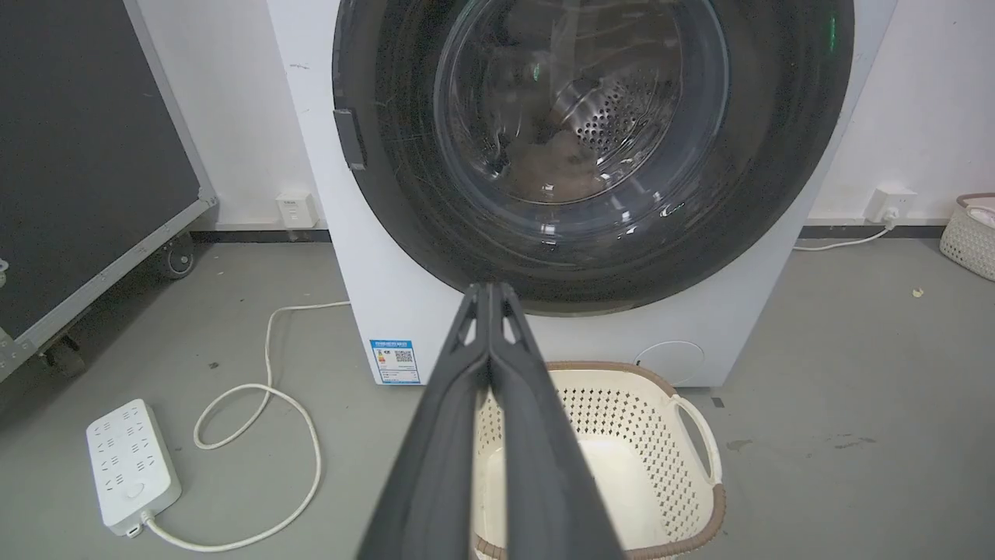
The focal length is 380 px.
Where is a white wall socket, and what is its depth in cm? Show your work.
Position in the image: (892, 197)
Endpoints: (881, 222), (899, 185)
Apparent size = √((899 − 881)² + (222 − 185)²) = 41 px
Actual size ≈ 11.3 cm
Depth = focal length × actual size ÷ apparent size = 380 × 11.3 ÷ 41 = 104.7 cm
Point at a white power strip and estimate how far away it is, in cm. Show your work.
Position in the image: (136, 479)
Endpoints: (95, 482), (169, 455)
Apparent size = √((169 − 95)² + (482 − 455)²) = 79 px
Actual size ≈ 11.3 cm
Depth = focal length × actual size ÷ apparent size = 380 × 11.3 ÷ 79 = 54.4 cm
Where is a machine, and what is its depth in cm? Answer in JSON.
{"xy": [571, 148], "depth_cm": 46.9}
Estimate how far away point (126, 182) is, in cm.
81.7
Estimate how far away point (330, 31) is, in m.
0.37
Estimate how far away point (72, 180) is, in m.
0.70
